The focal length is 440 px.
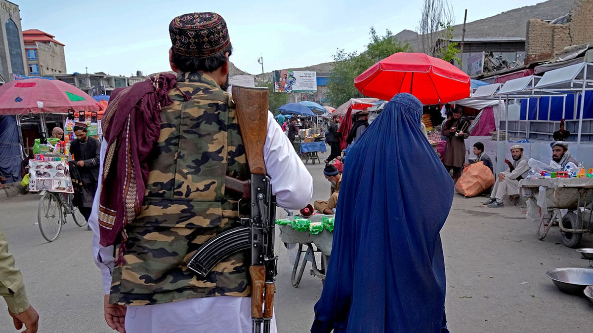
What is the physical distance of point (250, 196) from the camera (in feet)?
5.57

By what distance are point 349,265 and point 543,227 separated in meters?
5.27

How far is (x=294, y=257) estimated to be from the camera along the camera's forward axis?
478 cm

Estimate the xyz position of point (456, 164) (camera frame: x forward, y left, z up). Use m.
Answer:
(10.15, -3.73, 0.06)

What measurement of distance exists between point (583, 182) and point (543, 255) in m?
1.00

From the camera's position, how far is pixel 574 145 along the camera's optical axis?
7.77 meters

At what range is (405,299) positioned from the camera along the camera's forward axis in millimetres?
2236

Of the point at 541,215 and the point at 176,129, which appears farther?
the point at 541,215

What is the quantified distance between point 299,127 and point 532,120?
14.8m

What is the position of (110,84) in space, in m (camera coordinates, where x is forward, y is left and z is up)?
(32.47, 13.84, 6.12)

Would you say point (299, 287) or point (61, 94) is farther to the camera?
point (61, 94)

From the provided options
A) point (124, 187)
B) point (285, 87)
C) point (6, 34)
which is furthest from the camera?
point (285, 87)

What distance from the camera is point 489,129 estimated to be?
12078 mm

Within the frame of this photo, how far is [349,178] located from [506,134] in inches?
338

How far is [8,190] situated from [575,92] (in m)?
13.6

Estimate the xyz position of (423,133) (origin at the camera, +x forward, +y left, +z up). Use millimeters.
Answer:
(2674, -778, 203)

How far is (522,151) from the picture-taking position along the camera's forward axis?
8555mm

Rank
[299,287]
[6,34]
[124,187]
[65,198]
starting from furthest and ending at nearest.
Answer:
1. [6,34]
2. [65,198]
3. [299,287]
4. [124,187]

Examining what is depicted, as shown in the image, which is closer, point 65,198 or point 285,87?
point 65,198

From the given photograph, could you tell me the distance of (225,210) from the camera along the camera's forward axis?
164cm

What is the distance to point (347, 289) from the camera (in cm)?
243

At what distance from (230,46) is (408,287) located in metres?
1.48

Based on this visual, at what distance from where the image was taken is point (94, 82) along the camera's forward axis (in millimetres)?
31375
